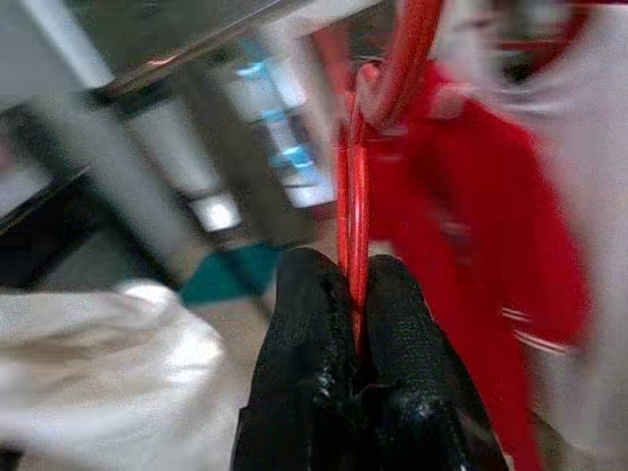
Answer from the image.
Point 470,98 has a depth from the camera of 324 mm.
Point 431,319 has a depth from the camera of 69 mm.
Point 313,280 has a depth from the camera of 76 mm.
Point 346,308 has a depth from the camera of 71 mm.
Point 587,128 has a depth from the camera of 337 mm.
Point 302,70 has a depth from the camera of 923 mm.
